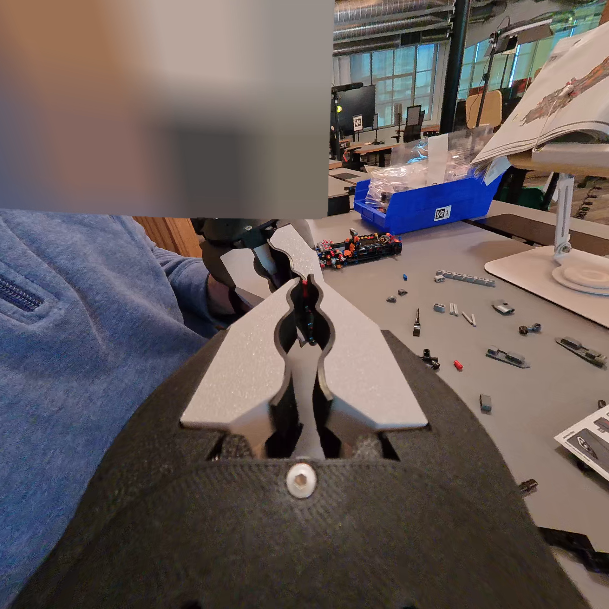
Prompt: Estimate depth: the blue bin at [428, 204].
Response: Somewhere near 59.5 centimeters.

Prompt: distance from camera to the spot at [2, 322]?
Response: Around 14.8 centimeters.

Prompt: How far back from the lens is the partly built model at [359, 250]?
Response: About 52.5 centimeters.

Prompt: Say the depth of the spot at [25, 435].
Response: It's 13.8 centimeters away.

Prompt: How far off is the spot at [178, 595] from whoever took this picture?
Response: 3.7 centimeters, roughly.

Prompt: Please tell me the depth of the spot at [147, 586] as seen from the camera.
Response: Roughly 3.8 centimeters from the viewpoint.

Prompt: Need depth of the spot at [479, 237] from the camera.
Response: The camera is 55.0 centimeters from the spot at [479, 237].

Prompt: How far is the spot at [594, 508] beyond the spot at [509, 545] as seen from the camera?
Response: The spot at [594, 508] is farther by 13.3 centimeters.

